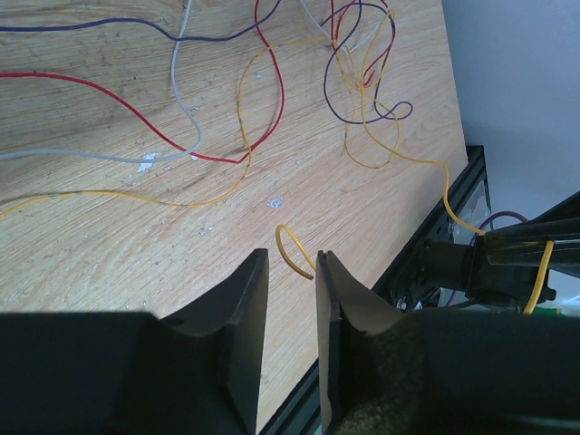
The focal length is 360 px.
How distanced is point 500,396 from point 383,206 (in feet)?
1.40

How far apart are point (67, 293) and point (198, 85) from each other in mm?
162

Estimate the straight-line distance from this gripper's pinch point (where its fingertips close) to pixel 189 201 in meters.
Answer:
0.13

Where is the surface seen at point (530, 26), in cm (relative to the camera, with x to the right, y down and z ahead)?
(37.0, -29.5, 54.1)

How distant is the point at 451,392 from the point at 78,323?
35 mm

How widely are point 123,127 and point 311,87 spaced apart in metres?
0.18

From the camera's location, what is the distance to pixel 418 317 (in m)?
0.04

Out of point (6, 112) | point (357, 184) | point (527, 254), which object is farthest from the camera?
point (357, 184)

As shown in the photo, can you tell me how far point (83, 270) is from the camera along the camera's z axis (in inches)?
8.20

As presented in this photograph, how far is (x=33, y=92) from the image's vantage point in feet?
0.62

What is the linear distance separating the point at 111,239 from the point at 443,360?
22.5 cm

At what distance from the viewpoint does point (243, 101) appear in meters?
0.28

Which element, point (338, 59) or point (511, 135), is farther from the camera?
point (511, 135)

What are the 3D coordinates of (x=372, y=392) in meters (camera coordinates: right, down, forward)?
(0.013, 0.027, 0.055)

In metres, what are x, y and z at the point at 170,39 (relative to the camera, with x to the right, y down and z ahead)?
(-0.081, -0.122, 0.239)

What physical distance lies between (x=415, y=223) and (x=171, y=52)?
390 millimetres

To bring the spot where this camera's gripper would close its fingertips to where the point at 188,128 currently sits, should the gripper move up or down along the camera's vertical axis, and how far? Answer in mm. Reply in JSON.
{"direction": "up", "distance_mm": 82}

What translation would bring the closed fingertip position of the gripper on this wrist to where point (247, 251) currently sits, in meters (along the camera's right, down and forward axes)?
(-0.029, 0.010, 0.145)

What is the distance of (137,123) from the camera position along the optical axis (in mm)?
226

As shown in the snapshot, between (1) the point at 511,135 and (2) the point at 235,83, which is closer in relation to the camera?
(2) the point at 235,83

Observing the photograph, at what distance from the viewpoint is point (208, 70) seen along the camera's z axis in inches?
10.28

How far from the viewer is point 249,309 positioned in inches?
3.45

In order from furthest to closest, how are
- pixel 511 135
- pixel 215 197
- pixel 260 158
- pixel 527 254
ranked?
1. pixel 511 135
2. pixel 260 158
3. pixel 215 197
4. pixel 527 254

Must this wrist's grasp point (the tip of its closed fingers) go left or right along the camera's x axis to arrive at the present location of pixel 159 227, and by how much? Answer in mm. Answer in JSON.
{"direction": "left", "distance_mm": 83}

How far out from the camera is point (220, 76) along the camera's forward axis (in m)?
0.27

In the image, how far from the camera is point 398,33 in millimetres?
446

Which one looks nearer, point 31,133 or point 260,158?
point 31,133
